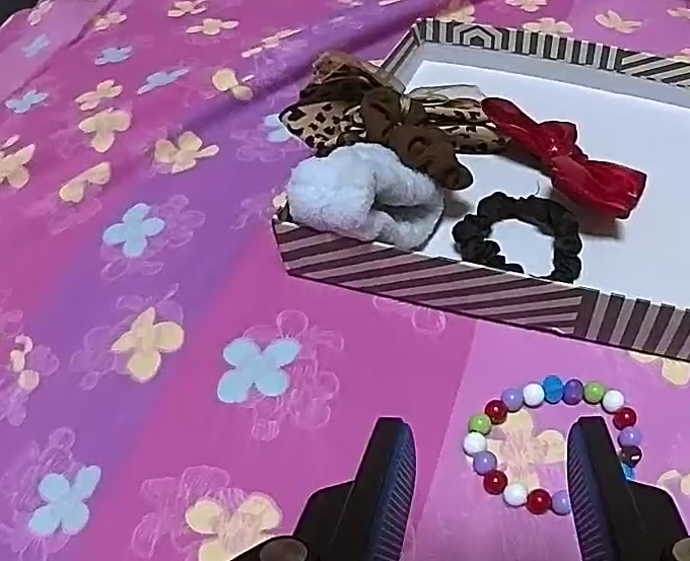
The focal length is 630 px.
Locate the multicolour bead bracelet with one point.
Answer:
(552, 444)

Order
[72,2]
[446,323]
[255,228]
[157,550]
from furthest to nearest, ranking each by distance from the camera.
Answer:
[72,2] > [255,228] > [446,323] > [157,550]

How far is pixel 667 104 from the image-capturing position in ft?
1.262

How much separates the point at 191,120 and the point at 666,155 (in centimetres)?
31.5

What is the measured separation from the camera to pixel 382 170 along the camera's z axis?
271 millimetres

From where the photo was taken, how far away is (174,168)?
1.282 ft

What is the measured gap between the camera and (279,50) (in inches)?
17.66

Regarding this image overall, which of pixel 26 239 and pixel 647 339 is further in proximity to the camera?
pixel 26 239

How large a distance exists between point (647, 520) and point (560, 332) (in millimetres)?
201

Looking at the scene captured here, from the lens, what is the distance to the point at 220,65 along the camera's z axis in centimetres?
44.2

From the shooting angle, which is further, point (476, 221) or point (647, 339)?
point (476, 221)

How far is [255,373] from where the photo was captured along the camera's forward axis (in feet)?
0.930

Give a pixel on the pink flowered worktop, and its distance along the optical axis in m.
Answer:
(88, 244), 0.354 m

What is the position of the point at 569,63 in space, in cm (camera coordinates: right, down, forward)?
(15.3, -15.5, 40.0)

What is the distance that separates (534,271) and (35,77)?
493 mm

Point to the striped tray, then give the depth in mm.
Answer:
(596, 310), 251 mm

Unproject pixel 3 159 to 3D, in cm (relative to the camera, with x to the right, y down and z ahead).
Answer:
(-25.7, -8.5, 40.6)

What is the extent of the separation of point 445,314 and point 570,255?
6.8 centimetres

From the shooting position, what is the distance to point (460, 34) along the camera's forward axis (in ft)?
1.382

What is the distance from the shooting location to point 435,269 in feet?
0.891
